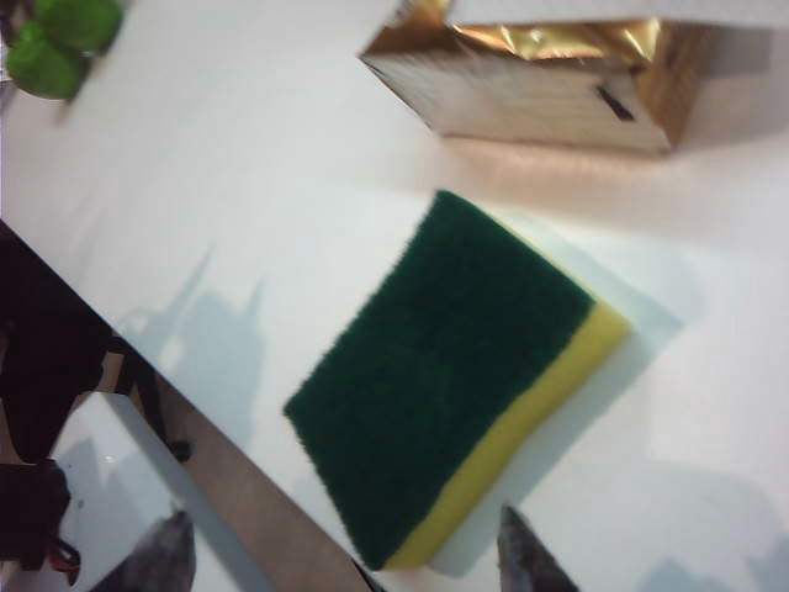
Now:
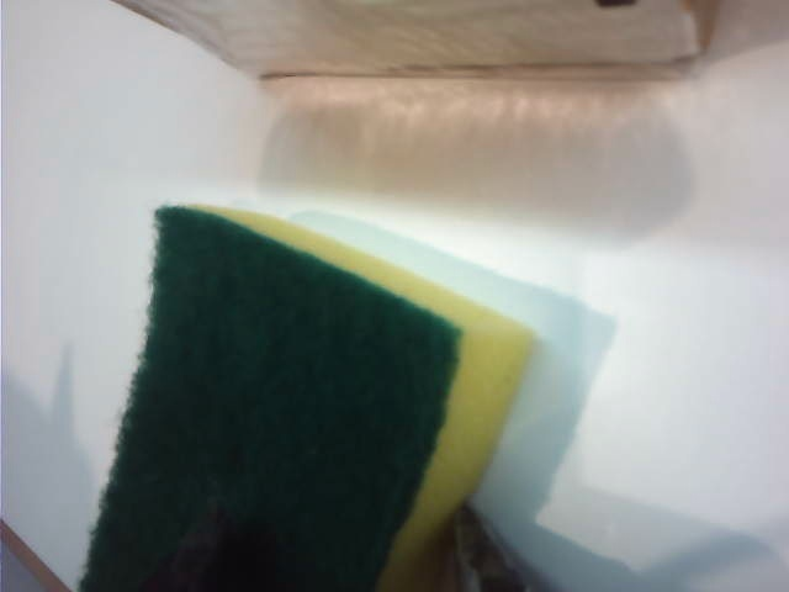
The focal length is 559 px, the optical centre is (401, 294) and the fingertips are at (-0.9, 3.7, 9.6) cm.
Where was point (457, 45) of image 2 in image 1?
[555, 131]
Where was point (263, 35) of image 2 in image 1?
[457, 112]
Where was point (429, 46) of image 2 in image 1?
[541, 130]
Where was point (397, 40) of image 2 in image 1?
[525, 125]
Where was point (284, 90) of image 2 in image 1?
[455, 144]
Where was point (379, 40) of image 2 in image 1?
[515, 123]
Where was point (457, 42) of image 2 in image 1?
[555, 129]
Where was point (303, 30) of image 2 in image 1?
[479, 113]
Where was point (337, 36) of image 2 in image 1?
[494, 119]
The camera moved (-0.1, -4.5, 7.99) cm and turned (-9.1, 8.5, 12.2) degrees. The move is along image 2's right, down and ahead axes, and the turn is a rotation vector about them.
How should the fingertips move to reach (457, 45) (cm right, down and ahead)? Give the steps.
Match in image 1: (555, 131)
Lens distortion: small
With the camera's turn undone = (555, 131) rotated by (9.1, -8.5, -12.2) degrees = (428, 13)
Shift in y = 13 − 45 = -32 px
Pixels from centre = 13 − 294 = -281 px
Depth = (focal length × move down − pixels from centre × move ahead) ÷ shift = (559 × (-4.5) − (-281) × 7.99) ÷ (-32) = (-2515.5 − (-2245.19)) ÷ (-32) = -270.31 ÷ (-32) = 8.4 cm
Right of the camera = (x − centre x) × depth ÷ focal length = (457 − 401) × 8.4 ÷ 559 = 0.8 cm
Down from the camera = (y − centre y) × depth ÷ focal length = (45 − 294) × 8.4 ÷ 559 = -3.7 cm
Offset = (right, down, depth) − fingertips = (0.8, -3.7, 8.4) − (-0.9, 3.7, 9.6) = (1.7, -7.4, -1.2) cm
If I closed now, would that point be between the fingertips? no
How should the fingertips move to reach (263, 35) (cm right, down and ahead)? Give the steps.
Match in image 1: (457, 112)
Lens distortion: small
With the camera's turn undone = (457, 112) rotated by (9.1, -8.5, -12.2) degrees = (323, 8)
Shift in x = 323 − 263 = 60 px
Pixels from centre = 323 − 401 = -78 px
Depth = (focal length × move right − pixels from centre × move ahead) ÷ shift = (559 × (-0.1) − (-78) × 7.99) ÷ 60 = (-55.9 − (-623.22)) ÷ 60 = 567.32 ÷ 60 = 9.5 cm
Right of the camera = (x − centre x) × depth ÷ focal length = (263 − 401) × 9.5 ÷ 559 = -2.3 cm
Down from the camera = (y − centre y) × depth ÷ focal length = (35 − 294) × 9.5 ÷ 559 = -4.4 cm
Offset = (right, down, depth) − fingertips = (-2.3, -4.4, 9.5) − (-0.9, 3.7, 9.6) = (-1.4, -8.1, -0.1) cm
If I closed now, would that point be between the fingertips? no
